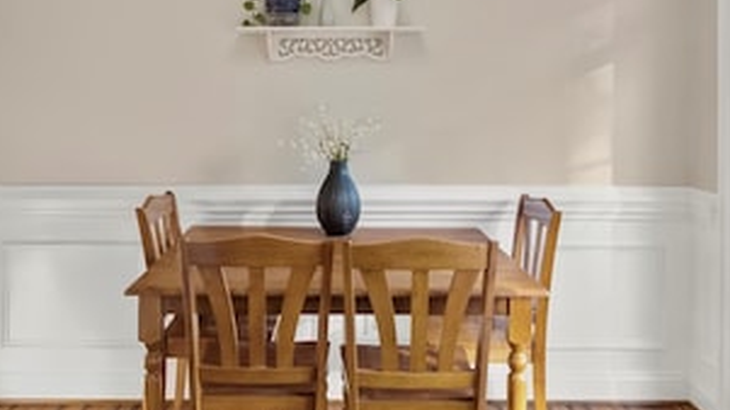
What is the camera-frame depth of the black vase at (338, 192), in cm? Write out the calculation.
Edges: (338, 158), (338, 237)
True size across the view ~ 32.4 cm
Apparent size = 237 - 158 = 79 px
Focal length ~ 760 px
Distance = focal length * true size / apparent size = 760 * 32.4 / 79 = 311.7 cm
